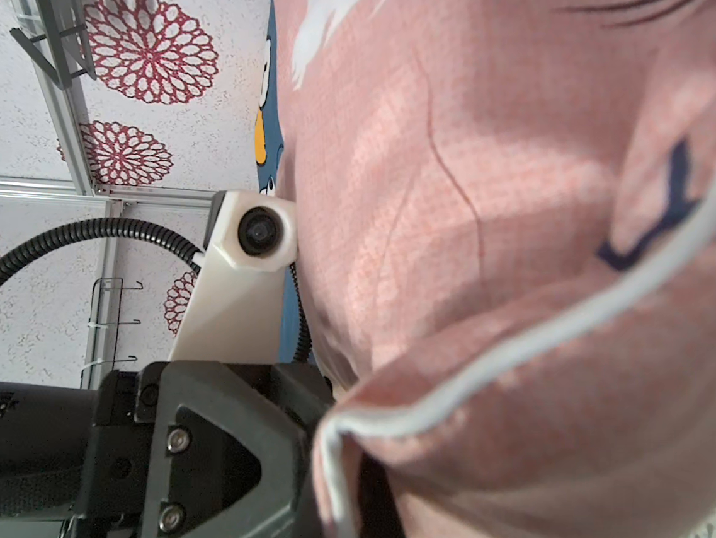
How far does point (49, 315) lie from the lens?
2.739 feet

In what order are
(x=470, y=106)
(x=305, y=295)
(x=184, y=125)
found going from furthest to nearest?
(x=184, y=125), (x=305, y=295), (x=470, y=106)

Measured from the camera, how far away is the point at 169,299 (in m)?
0.91

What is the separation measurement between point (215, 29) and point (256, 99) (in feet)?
0.52

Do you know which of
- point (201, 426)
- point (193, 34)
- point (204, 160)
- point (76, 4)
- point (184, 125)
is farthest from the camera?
point (204, 160)

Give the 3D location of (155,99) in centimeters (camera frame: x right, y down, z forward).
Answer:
(-37.9, -29.8, 76.1)

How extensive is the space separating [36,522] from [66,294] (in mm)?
832

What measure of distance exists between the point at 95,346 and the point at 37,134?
401 millimetres

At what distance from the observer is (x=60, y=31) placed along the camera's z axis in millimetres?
481

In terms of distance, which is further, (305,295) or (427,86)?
(305,295)

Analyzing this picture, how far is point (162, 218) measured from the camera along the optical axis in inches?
39.57

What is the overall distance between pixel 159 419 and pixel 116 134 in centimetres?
85.5

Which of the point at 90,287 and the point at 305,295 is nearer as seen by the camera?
the point at 305,295

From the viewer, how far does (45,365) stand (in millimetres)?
801

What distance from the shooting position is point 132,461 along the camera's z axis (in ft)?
0.52

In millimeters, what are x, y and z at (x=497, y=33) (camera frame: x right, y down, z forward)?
(24, -38, 70)

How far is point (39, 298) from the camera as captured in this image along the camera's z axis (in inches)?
33.08

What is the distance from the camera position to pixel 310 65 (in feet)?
0.47

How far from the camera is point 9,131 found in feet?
2.54

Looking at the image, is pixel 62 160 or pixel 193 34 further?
pixel 62 160

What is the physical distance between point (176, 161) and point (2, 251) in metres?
0.39

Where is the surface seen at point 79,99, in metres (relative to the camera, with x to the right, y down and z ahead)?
(-0.506, -0.287, 0.732)

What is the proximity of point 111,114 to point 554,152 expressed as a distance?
0.91 m
